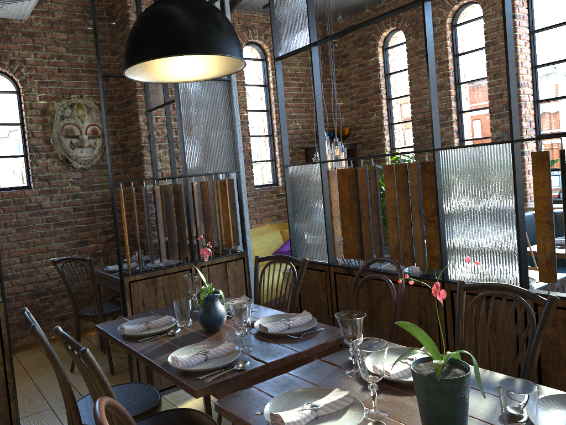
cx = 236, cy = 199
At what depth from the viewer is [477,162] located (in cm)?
205

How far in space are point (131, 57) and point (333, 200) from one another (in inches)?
54.2

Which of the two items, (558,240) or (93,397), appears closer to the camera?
(93,397)

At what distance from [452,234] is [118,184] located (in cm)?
347

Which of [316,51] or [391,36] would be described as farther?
[391,36]

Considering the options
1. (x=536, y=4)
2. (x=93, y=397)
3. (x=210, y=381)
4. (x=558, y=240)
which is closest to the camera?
(x=210, y=381)

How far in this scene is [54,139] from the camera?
177 inches

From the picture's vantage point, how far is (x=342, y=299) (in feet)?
9.05

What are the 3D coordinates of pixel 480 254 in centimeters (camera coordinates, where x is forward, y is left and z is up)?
(208, -104, -23)

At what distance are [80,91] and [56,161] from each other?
72 centimetres

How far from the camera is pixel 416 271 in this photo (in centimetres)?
285

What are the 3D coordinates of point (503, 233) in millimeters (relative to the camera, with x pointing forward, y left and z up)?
(1988, -1090, -138)

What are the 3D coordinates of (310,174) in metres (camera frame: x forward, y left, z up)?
(2.90, -0.44, 0.15)

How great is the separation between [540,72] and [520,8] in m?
0.65

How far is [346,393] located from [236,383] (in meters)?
0.53

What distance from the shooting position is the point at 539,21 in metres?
4.76

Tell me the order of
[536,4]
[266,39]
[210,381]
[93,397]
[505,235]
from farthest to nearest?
[266,39] → [536,4] → [505,235] → [93,397] → [210,381]

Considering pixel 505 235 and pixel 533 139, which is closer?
pixel 533 139

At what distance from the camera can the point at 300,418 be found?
4.12ft

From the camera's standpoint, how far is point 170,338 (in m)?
2.08

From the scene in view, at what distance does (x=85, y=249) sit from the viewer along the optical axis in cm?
469

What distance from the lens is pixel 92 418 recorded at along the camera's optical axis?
2.01 meters

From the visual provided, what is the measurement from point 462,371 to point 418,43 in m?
5.14
